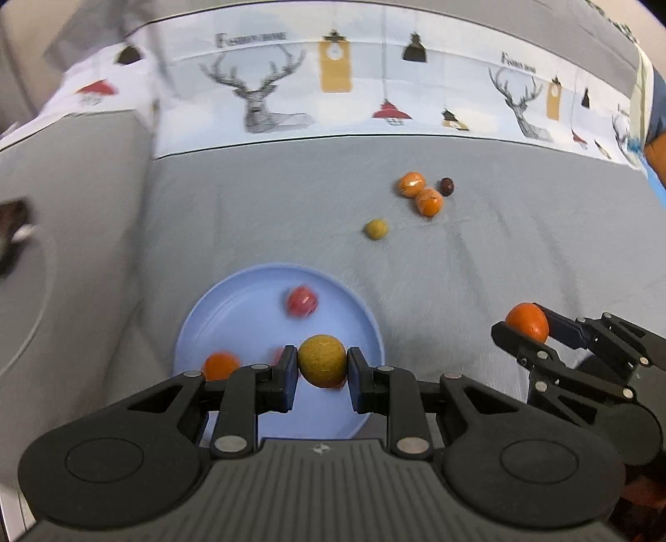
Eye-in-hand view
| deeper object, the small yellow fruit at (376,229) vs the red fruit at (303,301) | the small yellow fruit |
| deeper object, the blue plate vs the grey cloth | the grey cloth |
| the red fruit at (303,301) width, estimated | 3.1 cm |
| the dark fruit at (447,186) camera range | 42.3 cm |
